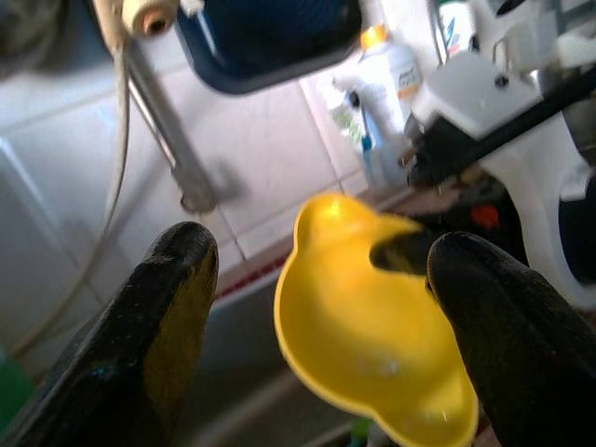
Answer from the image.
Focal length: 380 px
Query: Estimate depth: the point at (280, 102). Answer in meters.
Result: ~0.56 m
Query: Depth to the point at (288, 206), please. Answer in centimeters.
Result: ~58 cm
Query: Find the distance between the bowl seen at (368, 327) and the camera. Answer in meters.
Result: ~0.21 m
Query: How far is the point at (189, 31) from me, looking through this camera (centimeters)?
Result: ~47 cm
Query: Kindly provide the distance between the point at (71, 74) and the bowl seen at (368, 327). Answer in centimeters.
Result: ~45 cm
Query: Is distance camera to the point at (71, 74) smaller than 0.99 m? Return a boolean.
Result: true
